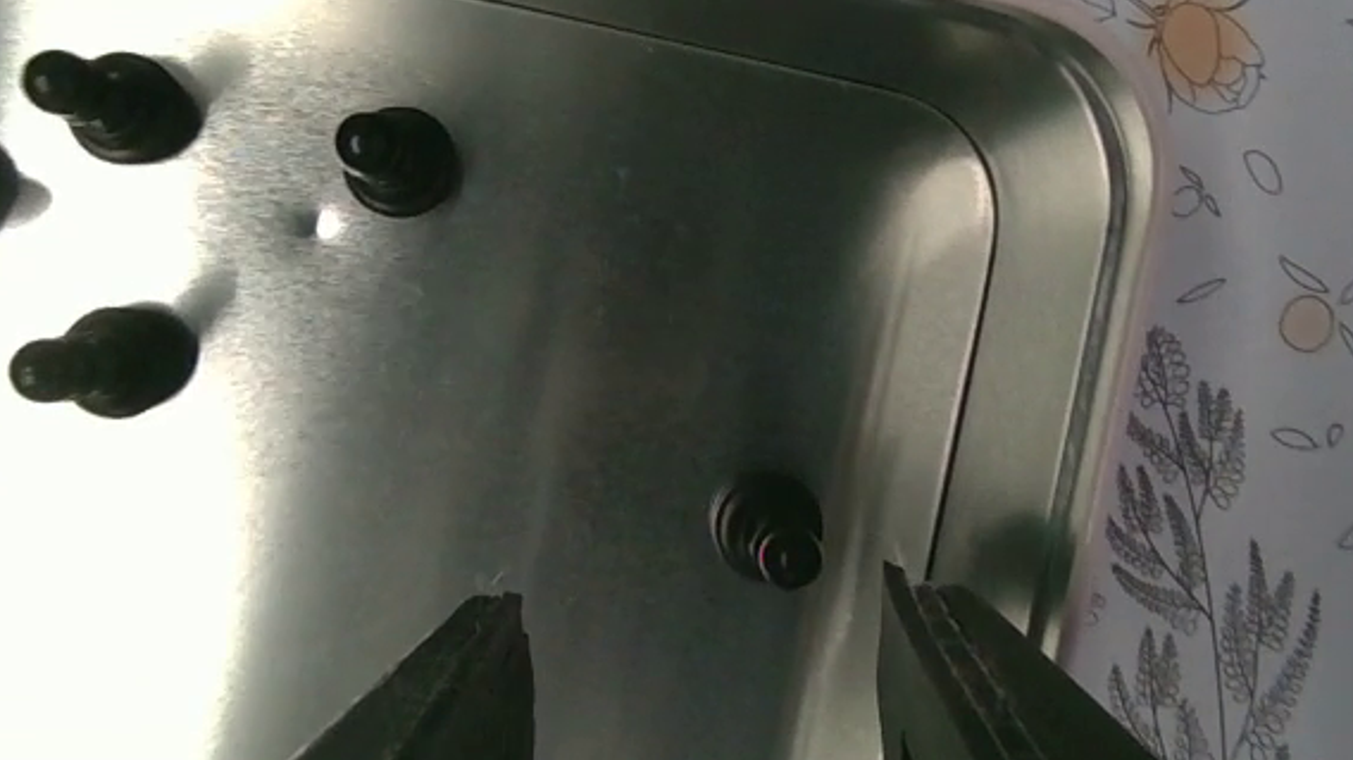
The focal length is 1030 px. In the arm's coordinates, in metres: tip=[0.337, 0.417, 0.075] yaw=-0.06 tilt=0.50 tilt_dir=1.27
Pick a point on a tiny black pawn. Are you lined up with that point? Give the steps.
Tiny black pawn: pixel (117, 96)
Spot straight below the gripper: (684, 527)
Offset right in the image ≈ -0.076 m
Offset up in the image ≈ 0.061 m
Image right, in the arm's axes = (cos(yaw), sin(yaw)) = (cos(-0.06), sin(-0.06)) = (0.998, -0.060)
Image up, in the arm's axes = (-sin(yaw), cos(yaw)) = (0.060, 0.998)
Move = offset right × image right + offset up × image up = -0.076 × (0.998, -0.060) + 0.061 × (0.060, 0.998) = (-0.072, 0.065) m
New position = tip + move = (0.337, 0.417) + (-0.072, 0.065) = (0.265, 0.482) m
Length of the move = √((-0.072)² + 0.065²) = 0.097 m
Lined up (within 0.02 m)? 0.097 ≥ 0.02, so no
